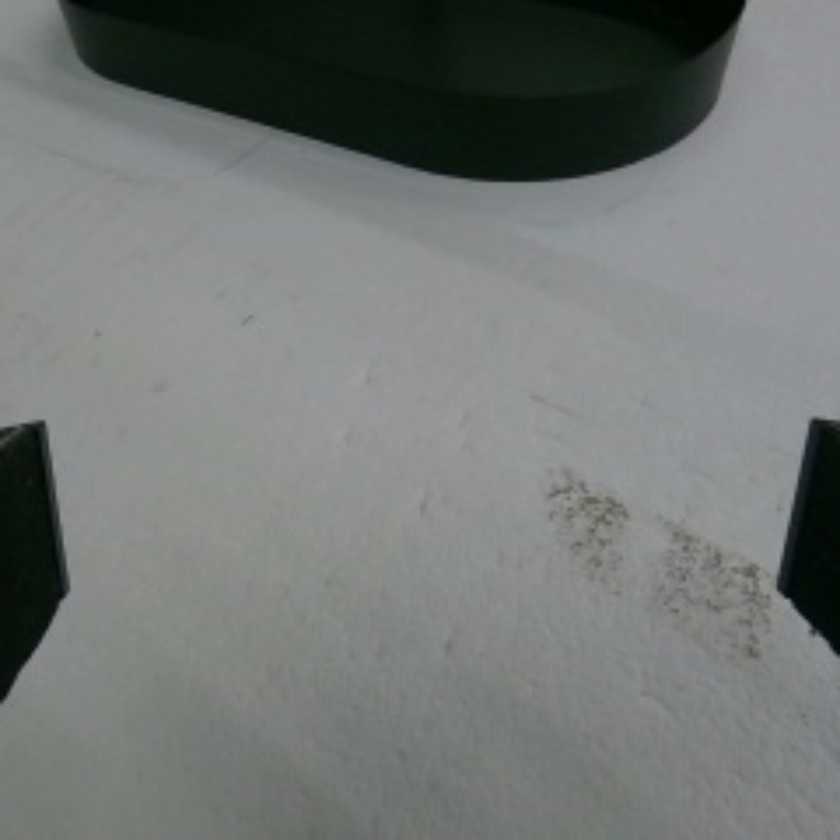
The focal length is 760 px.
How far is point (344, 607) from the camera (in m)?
0.159
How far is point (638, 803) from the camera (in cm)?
13.0
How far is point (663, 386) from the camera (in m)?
0.189
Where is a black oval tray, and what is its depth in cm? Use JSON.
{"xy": [428, 113], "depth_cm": 24.5}
